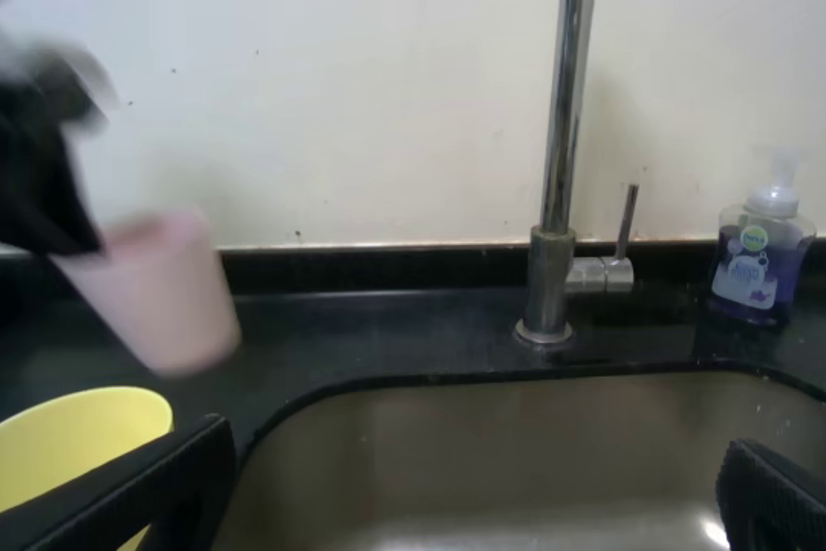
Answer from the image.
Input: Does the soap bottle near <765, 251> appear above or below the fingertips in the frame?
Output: above
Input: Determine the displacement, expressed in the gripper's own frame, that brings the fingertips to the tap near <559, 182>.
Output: 2.3 inches to the right / 1.7 inches down / 12.0 inches forward
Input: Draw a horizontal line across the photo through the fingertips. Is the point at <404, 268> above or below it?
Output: above
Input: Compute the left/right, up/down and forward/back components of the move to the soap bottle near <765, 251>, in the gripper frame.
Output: 10.1 inches to the right / 4.6 inches down / 13.5 inches forward
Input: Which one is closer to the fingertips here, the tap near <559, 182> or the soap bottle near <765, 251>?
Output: the tap
